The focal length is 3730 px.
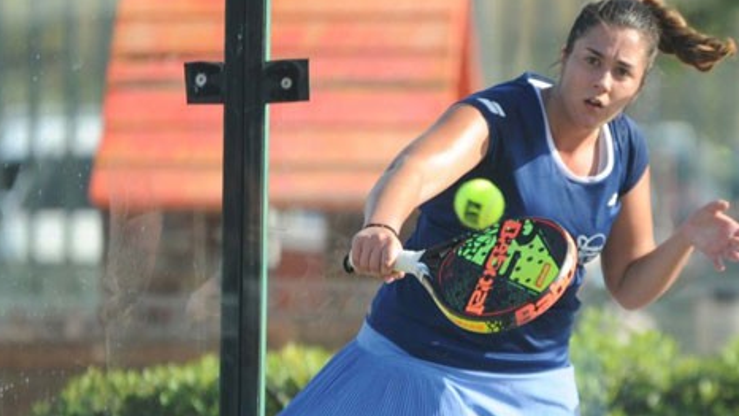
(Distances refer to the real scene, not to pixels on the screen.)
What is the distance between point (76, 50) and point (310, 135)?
0.58 metres

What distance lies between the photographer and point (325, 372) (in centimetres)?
707

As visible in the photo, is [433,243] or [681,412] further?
[681,412]

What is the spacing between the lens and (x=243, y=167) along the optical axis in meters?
7.32

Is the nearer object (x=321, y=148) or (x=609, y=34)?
(x=609, y=34)

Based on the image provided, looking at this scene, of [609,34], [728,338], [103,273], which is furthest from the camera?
[728,338]

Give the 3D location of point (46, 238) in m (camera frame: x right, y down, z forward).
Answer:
(-0.76, 0.07, 8.85)

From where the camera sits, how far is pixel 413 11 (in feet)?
33.2

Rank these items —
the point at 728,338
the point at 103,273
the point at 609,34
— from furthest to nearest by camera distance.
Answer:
the point at 728,338, the point at 103,273, the point at 609,34

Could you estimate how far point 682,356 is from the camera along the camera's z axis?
9.46m

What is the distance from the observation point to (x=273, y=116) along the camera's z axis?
314 inches

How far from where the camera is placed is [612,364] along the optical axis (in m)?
9.14

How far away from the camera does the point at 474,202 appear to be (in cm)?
630

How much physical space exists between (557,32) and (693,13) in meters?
1.91

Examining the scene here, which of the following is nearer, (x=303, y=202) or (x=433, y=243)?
(x=433, y=243)

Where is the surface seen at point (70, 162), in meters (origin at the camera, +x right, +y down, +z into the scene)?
(-0.70, -0.11, 8.76)

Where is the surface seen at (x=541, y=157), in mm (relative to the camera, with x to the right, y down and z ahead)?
(312, -91, 6762)

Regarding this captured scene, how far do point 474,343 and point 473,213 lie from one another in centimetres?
54

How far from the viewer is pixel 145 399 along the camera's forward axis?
8.31 metres

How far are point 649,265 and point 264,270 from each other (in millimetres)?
773

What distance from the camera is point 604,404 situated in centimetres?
892

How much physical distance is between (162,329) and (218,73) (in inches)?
41.2

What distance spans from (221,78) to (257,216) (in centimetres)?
29
